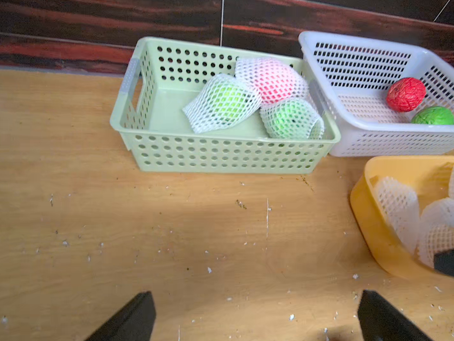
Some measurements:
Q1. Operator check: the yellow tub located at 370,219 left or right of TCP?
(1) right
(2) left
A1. (1) right

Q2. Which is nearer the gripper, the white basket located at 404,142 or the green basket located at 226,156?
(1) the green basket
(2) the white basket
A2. (1) the green basket

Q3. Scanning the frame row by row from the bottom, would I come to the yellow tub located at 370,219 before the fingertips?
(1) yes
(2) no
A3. (2) no

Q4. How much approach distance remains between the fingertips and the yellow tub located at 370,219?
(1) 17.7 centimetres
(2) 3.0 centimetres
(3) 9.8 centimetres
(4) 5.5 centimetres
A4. (1) 17.7 centimetres

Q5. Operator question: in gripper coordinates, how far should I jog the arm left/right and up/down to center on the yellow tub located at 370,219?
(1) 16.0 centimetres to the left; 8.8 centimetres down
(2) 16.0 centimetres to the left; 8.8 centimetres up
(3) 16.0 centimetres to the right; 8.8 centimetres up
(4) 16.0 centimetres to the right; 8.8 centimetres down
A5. (4) 16.0 centimetres to the right; 8.8 centimetres down

